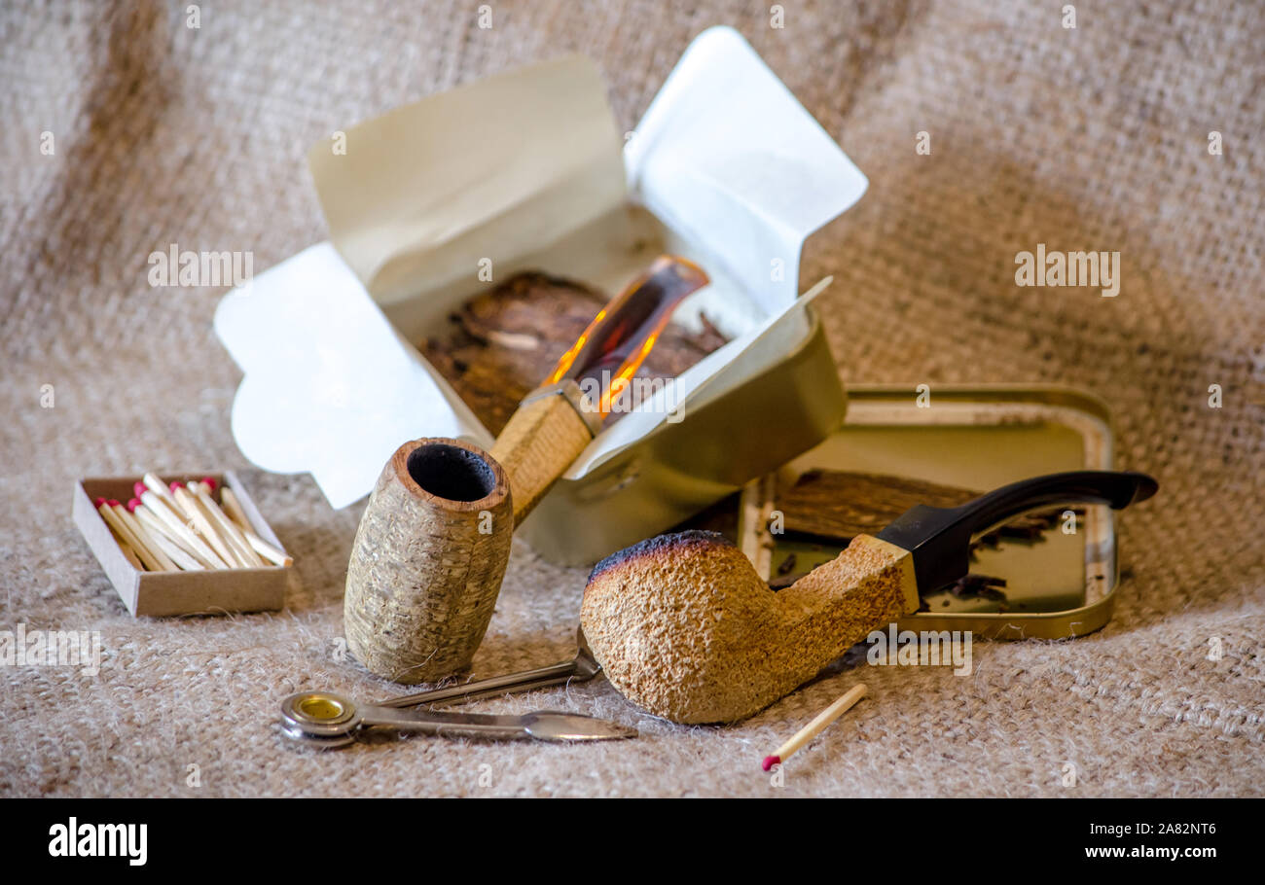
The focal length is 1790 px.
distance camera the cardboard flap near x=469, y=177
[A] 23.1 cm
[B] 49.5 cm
B
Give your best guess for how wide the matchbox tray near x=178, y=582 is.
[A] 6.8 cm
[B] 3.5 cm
B
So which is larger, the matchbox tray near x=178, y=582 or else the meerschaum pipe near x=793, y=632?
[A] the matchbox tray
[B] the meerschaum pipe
B
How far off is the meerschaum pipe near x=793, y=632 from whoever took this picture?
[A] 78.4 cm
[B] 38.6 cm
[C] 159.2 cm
B
